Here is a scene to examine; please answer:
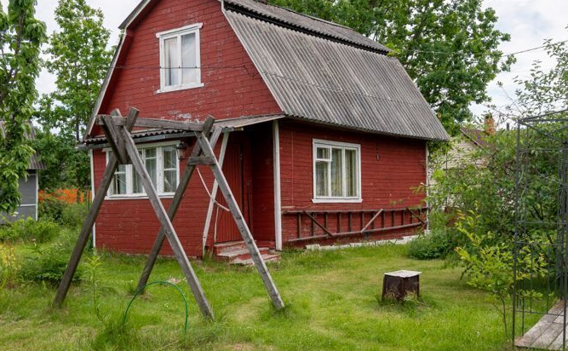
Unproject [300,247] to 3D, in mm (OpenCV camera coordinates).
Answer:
(361, 1573, 14062)

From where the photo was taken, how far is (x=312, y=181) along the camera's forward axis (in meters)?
14.4

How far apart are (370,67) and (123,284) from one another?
33.6ft

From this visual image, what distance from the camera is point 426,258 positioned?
556 inches

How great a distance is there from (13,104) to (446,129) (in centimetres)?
1787

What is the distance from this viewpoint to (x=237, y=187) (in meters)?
13.8

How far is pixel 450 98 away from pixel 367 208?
9092 mm

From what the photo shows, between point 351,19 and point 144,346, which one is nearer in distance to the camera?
point 144,346

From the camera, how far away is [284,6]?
976 inches

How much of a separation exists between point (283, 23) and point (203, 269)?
7.03 metres

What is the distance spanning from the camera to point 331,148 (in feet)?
49.8

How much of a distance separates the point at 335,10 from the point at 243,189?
1169 cm

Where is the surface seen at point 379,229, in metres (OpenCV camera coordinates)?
(2.48, 1.40, 16.62)

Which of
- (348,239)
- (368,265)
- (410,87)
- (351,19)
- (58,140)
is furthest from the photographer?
(58,140)

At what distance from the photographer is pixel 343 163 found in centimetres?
1559

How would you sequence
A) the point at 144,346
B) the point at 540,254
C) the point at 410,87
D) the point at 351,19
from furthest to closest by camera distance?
the point at 351,19 → the point at 410,87 → the point at 540,254 → the point at 144,346

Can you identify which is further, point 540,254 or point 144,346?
point 540,254

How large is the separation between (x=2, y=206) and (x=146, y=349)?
324 cm

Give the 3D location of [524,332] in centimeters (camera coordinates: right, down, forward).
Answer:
(248, 162, 660)

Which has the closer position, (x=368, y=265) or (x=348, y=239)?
(x=368, y=265)

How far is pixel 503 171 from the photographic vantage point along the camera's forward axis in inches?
396

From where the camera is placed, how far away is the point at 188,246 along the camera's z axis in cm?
1365

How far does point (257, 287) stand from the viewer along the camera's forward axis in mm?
10092
